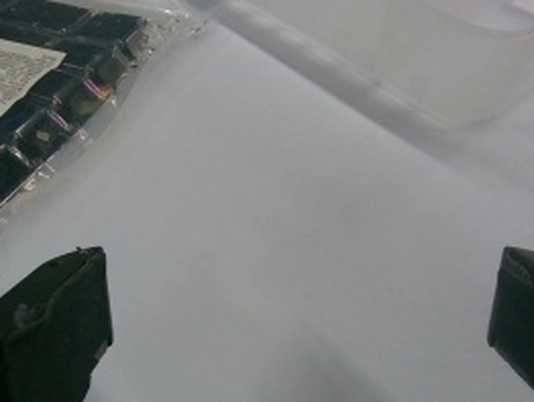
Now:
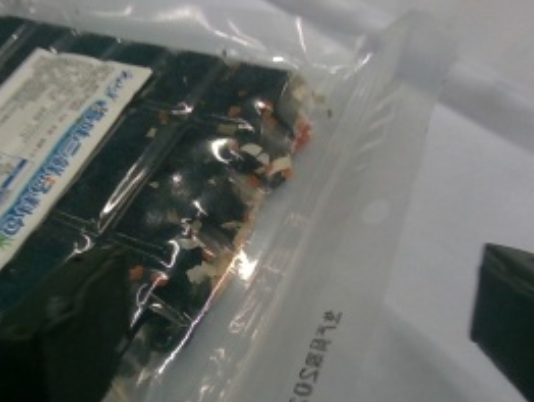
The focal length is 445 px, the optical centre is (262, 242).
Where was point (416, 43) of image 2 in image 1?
[350, 72]
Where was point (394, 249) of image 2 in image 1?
[322, 221]
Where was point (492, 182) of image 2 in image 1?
[400, 176]
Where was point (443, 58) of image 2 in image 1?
[370, 84]
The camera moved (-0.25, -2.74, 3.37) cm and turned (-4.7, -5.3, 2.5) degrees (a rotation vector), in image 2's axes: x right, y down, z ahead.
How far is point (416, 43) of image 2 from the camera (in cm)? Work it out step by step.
In image 1: (350, 72)
Lens distortion: small
With the camera's turn undone = (350, 72) rotated by (4.7, 5.3, -2.5) degrees = (389, 19)
Parallax in x = 389 − 416 = -27 px
Pixels from centre = 389 − 262 = 127 px
Depth = (focal length × move right − pixels from centre × move ahead) ÷ parallax = (445 × (-0.25) − 127 × 3.37) ÷ (-27) = (-111.25 − 427.99) ÷ (-27) = -539.24 ÷ (-27) = 20.0 cm
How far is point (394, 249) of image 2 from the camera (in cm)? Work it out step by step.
In image 1: (322, 221)
Lens distortion: small
With the camera's turn undone = (322, 221) rotated by (4.7, 5.3, -2.5) degrees = (363, 180)
Parallax in y = 180 − 249 = -69 px
Pixels from centre = 180 − 242 = -62 px
Depth = (focal length × move down − pixels from centre × move ahead) ÷ parallax = (445 × (-2.74) − (-62) × 3.37) ÷ (-69) = (-1219.3 − (-208.94)) ÷ (-69) = -1010.36 ÷ (-69) = 14.6 cm
